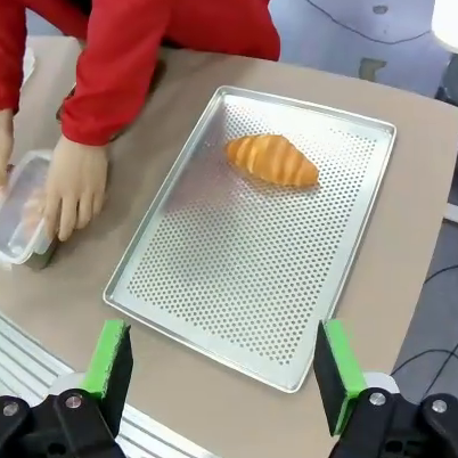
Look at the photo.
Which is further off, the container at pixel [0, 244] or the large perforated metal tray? container
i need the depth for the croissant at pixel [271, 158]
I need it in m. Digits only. 0.565
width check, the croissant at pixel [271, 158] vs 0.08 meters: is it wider No
